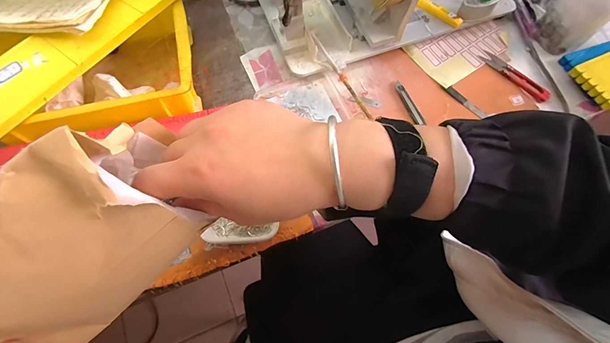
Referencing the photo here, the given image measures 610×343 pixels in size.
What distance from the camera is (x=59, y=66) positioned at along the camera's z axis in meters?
0.35

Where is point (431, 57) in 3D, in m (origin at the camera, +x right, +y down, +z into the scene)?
(0.178, -0.161, 0.464)

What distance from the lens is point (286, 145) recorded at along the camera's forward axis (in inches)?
7.99

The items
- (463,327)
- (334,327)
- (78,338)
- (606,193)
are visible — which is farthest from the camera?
(334,327)

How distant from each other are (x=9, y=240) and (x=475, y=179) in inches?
10.29

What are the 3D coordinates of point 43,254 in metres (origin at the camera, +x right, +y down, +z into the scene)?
(-0.145, 0.046, 0.181)

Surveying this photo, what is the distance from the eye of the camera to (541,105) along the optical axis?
0.43 metres

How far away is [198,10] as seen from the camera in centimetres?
49.2

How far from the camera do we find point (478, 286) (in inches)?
12.59

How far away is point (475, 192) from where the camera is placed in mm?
200

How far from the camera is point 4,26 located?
0.36m

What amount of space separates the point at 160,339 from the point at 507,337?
0.94m

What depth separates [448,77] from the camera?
450 millimetres

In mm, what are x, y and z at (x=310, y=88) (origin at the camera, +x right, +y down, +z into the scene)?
(7, -112, 442)

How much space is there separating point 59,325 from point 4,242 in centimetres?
11.0

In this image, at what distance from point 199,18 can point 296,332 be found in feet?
1.56

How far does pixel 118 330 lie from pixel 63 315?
33.15 inches

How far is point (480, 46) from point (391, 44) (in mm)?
135

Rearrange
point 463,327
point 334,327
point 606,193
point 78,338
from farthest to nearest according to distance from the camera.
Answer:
point 334,327
point 463,327
point 78,338
point 606,193

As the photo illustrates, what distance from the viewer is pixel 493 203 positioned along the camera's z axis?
20.2 centimetres

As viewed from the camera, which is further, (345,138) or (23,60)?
(23,60)

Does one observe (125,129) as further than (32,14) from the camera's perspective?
No

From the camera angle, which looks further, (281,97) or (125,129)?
(281,97)
